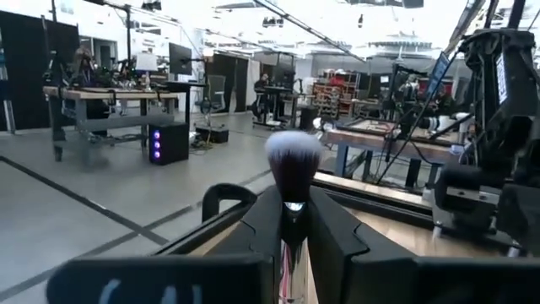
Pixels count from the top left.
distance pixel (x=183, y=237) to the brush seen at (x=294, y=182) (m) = 0.3
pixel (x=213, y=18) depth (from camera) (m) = 5.0
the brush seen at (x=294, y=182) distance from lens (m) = 0.1
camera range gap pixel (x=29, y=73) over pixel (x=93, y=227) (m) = 1.8
